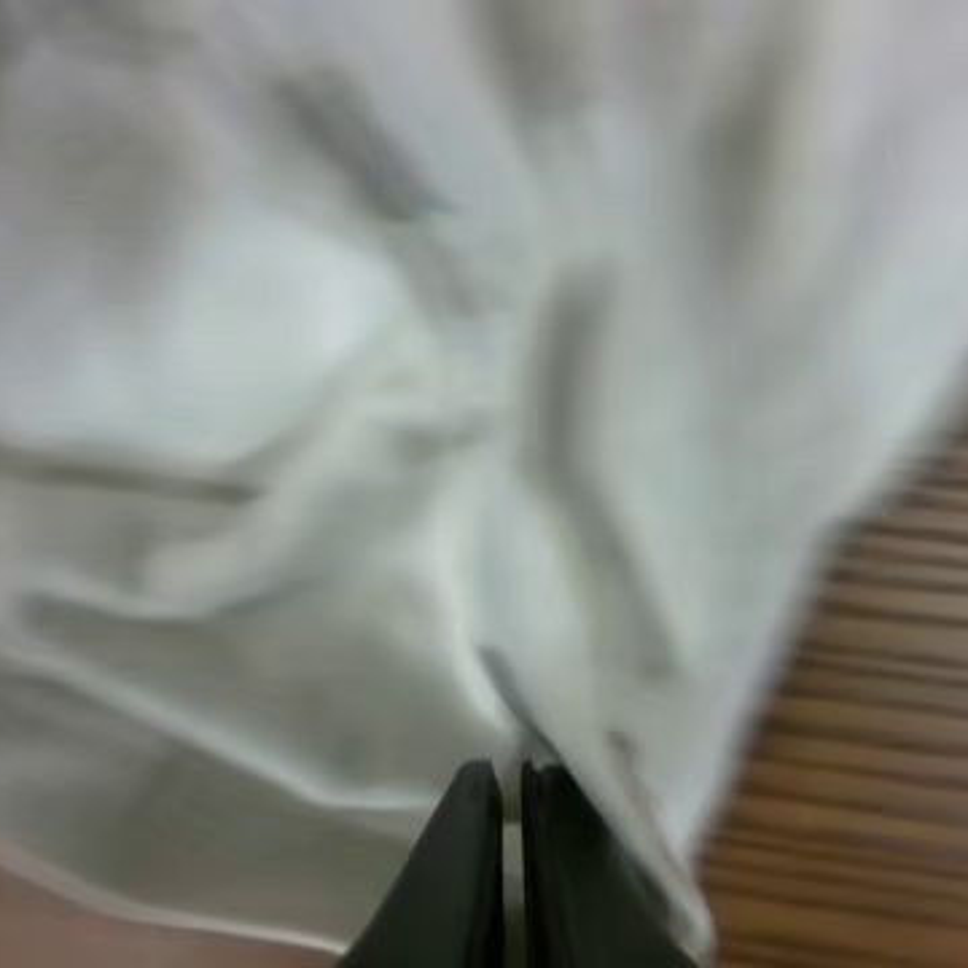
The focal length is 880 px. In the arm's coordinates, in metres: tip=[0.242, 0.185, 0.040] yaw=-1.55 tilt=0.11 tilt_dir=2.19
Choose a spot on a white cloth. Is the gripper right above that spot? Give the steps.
White cloth: pixel (313, 350)
Where the gripper would land: (556, 581)
Error right in the image ≈ -0.035 m
Error up in the image ≈ 0.035 m
Image right, in the arm's axes = (cos(yaw), sin(yaw)) = (cos(-1.55), sin(-1.55)) = (0.021, -1.000)
Image up, in the arm's axes = (-sin(yaw), cos(yaw)) = (1.000, 0.021)
Move = error right × image right + error up × image up = -0.035 × (0.021, -1.000) + 0.035 × (1.000, 0.021) = (0.034, 0.036) m
Target = tip + move = (0.242, 0.185) + (0.034, 0.036) = (0.276, 0.221) m
Distance to move = √(0.034² + 0.036²) = 0.050 m
Lined up (within 0.02 m)? 0.050 ≥ 0.02, so no
